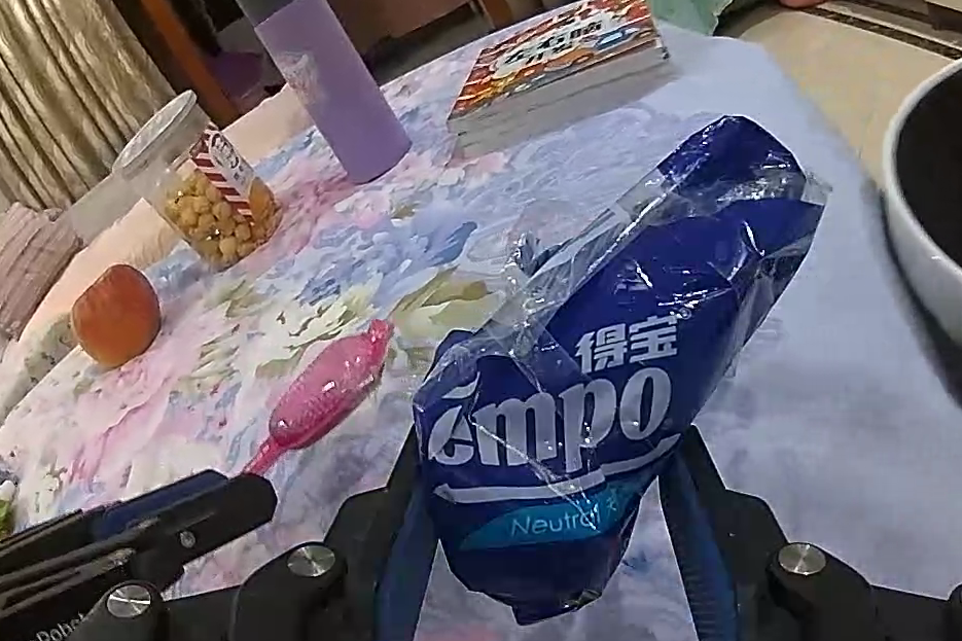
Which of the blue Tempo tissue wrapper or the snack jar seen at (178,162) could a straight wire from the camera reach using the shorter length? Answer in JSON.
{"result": "the blue Tempo tissue wrapper"}
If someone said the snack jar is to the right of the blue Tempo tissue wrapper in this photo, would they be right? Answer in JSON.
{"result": "no"}
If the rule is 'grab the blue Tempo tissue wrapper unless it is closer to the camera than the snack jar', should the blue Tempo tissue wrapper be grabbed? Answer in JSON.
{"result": "no"}
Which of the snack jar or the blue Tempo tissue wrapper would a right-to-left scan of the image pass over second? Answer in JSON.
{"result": "the snack jar"}
